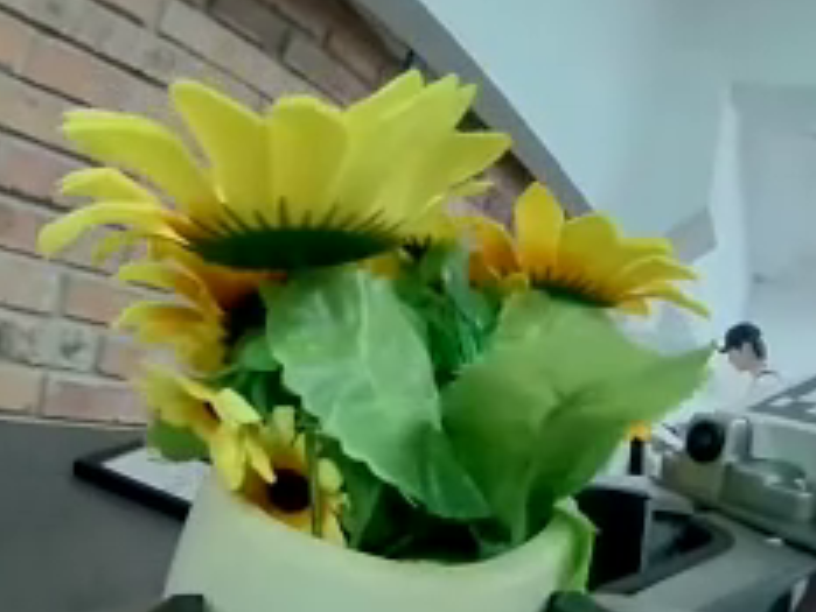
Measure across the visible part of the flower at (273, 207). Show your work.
Physical size: about 2.6 cm
Edge pixels: (269, 113), (276, 270)
Size in pixels = sqrt((276 - 269)^2 + (270 - 113)^2) = 157 px
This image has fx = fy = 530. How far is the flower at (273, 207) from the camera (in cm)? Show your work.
Distance = focal length * physical size / size in pixels = 530 * 2.6 / 157 = 8.8 cm
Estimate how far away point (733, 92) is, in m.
1.482
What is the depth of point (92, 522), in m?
0.375
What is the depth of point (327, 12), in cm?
68.1
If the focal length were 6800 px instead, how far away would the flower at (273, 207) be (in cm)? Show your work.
Distance = focal length * physical size / size in pixels = 6800 * 2.6 / 157 = 112.6 cm
